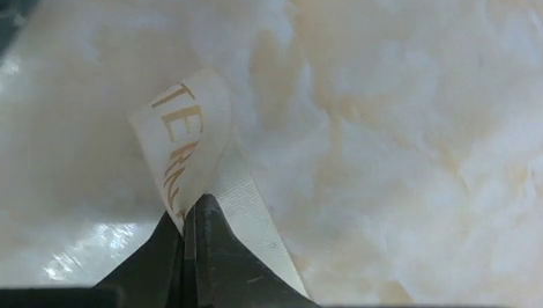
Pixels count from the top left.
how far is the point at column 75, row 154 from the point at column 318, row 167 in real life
About 2.9 in.
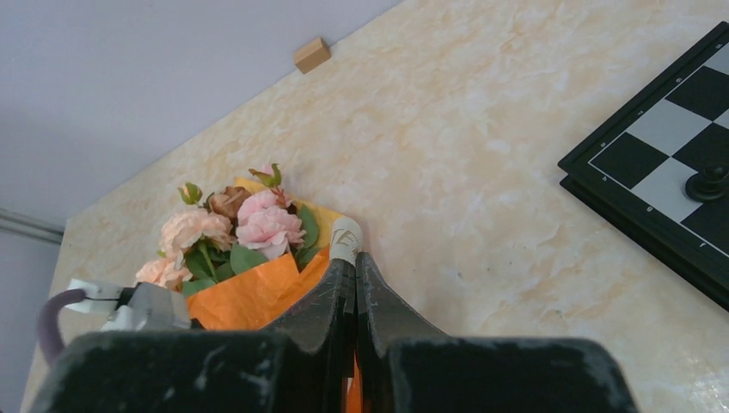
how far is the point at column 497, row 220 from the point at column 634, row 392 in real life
About 6.2 in.
